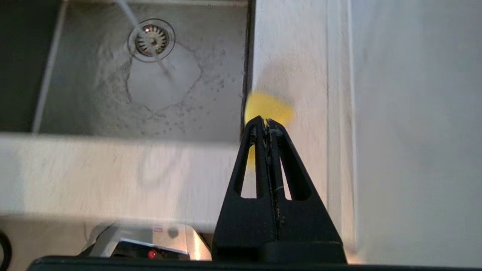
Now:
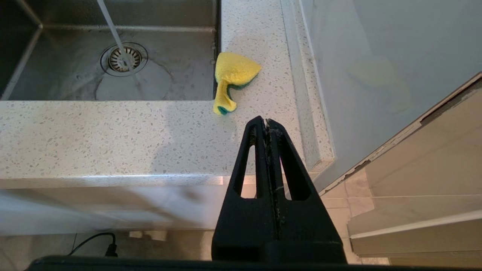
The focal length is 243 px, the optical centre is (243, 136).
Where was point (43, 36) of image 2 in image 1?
[70, 12]
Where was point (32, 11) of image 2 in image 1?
out of view
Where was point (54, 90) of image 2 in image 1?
[87, 75]
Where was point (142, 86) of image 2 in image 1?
[171, 73]
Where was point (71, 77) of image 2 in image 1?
[101, 61]
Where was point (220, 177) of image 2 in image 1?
hidden
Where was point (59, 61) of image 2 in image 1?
[88, 42]
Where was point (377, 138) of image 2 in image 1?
out of view
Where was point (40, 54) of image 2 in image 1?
[69, 33]
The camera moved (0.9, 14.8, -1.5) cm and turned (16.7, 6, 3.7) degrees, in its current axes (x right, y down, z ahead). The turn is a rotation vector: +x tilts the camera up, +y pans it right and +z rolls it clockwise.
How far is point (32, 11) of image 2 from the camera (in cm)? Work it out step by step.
In image 1: out of view, so can't triangulate
Depth ≈ 56.7 cm
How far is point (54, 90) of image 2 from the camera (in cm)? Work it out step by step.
In image 1: (87, 75)
Lens distortion: small
With the camera's turn undone = (87, 75) rotated by (-16.7, -6, -3.7) degrees = (51, 157)
Disparity in y = 157 − 90 = 67 px
Pixels from centre = 157 − 136 = 21 px
Depth = (focal length × move down − pixels from centre × move ahead) / disparity = (243 × 14.8 − 21 × (-1.5)) / 67 = (3596.4 − (-31.5)) / 67 = 3627.9 / 67 = 54.1 cm
